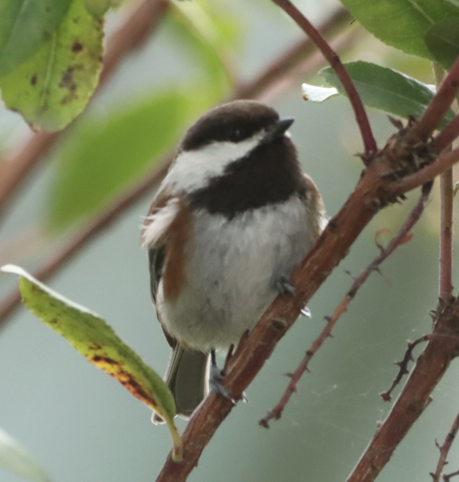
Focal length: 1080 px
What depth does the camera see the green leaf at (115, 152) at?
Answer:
14.7 in
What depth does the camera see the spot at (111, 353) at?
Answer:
9.6 in
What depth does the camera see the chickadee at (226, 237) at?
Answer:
13.5 in
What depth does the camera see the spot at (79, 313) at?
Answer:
9.2 in
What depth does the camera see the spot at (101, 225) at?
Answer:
12.9 in
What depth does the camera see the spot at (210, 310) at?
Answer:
14.1 in
